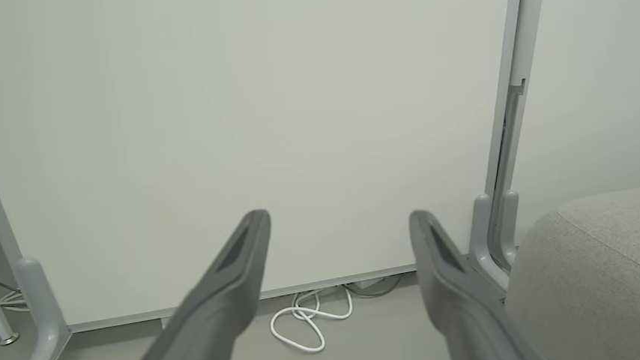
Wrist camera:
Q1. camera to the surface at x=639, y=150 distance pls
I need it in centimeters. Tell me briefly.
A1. 87.3 centimetres.

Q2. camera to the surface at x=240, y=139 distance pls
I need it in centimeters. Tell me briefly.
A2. 70.2 centimetres.

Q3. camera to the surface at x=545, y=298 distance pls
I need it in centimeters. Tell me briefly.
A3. 51.9 centimetres.

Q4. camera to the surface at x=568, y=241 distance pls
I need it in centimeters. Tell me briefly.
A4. 49.6 centimetres.

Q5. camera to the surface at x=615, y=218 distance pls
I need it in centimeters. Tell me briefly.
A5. 47.3 centimetres.

